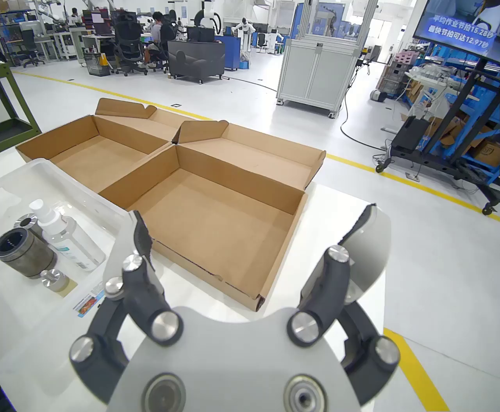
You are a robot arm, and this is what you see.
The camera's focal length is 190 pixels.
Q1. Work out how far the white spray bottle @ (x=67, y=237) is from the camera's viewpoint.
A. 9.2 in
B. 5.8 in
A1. A.

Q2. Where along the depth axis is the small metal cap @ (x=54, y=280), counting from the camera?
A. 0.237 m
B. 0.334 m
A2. A.

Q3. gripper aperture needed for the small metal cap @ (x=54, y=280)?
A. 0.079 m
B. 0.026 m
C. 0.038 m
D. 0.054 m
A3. B.

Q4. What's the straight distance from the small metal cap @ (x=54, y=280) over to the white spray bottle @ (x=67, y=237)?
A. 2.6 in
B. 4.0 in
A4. A.

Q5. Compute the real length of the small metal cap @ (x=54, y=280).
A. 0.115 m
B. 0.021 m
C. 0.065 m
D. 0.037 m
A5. D.

